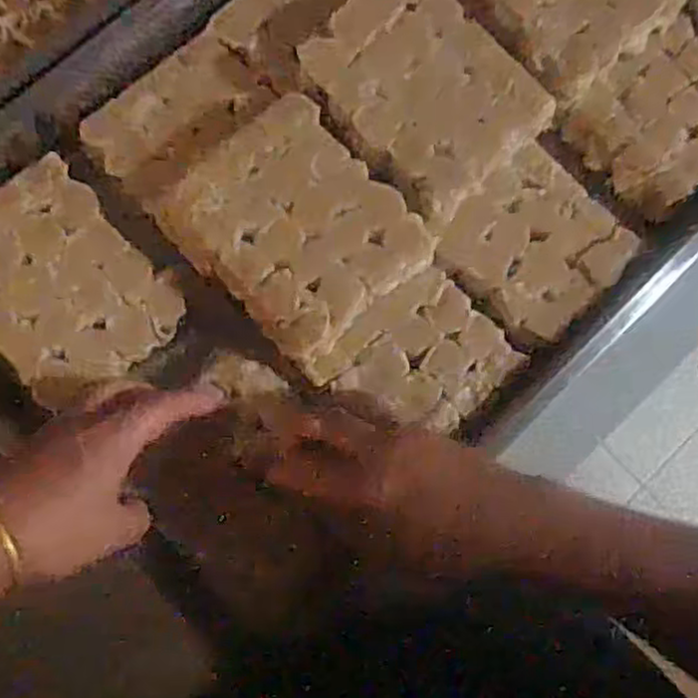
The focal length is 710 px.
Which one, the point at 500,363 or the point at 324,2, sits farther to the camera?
the point at 324,2

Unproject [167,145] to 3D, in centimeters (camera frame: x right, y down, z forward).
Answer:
(-12.3, -13.4, 51.0)

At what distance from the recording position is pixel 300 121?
0.488 meters

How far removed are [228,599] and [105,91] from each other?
35.2 cm

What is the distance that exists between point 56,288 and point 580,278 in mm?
355

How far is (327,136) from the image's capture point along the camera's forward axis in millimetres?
488

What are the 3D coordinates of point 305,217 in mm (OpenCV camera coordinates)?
(-28, -82, 475)

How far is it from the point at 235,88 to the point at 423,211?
0.159 meters

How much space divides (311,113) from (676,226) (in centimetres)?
27.3

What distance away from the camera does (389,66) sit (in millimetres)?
501

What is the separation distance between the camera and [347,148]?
1.604 feet

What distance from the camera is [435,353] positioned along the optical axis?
48.9cm

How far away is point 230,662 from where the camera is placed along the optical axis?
15.63 inches

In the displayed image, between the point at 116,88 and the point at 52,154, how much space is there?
0.209ft

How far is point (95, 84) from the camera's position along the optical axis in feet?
1.687

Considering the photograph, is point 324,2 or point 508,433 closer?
point 508,433

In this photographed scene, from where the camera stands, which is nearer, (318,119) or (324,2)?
(318,119)

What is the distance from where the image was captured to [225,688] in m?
0.385

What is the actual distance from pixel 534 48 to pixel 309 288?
233 mm

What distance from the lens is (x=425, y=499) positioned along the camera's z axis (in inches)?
15.27

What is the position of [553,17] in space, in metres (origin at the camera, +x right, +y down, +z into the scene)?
(0.141, -0.223, 0.514)
